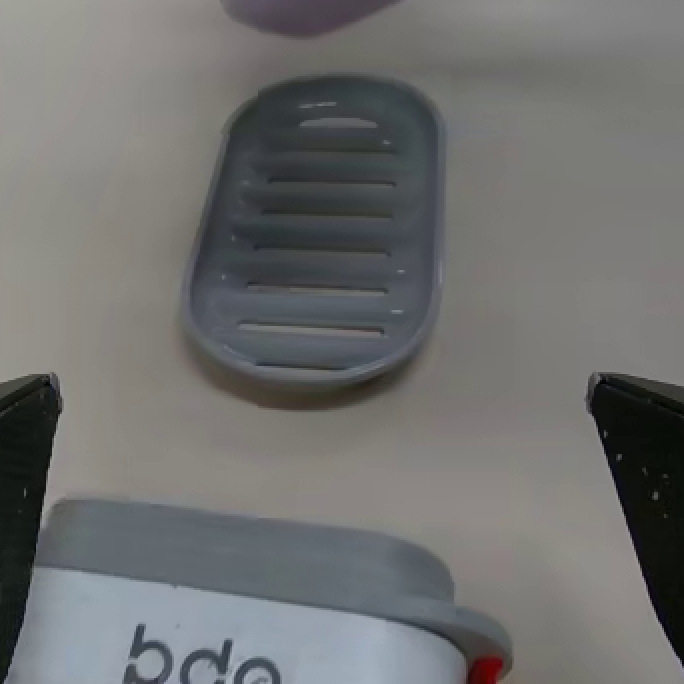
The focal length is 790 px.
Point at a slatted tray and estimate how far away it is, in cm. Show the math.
Position in the image: (317, 231)
Edge pixels: (200, 224), (441, 238)
Apparent size = sqrt((441 - 200)^2 + (238 - 224)^2) = 241 px
Real size ≈ 5.7 cm
Distance from the camera = focal length * real size / apparent size = 790 * 5.7 / 241 = 18.7 cm
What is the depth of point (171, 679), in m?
0.097
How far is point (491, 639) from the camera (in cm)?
10.7
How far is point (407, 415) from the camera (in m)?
0.157
